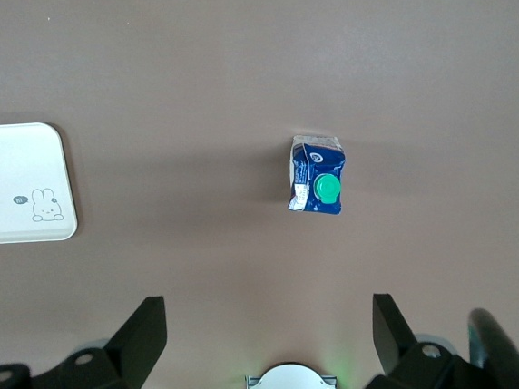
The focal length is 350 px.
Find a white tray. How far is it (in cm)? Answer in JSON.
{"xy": [37, 208], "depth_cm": 64.5}
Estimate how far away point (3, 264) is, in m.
0.68
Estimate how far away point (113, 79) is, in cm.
59.9
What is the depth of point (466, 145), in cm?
60.8
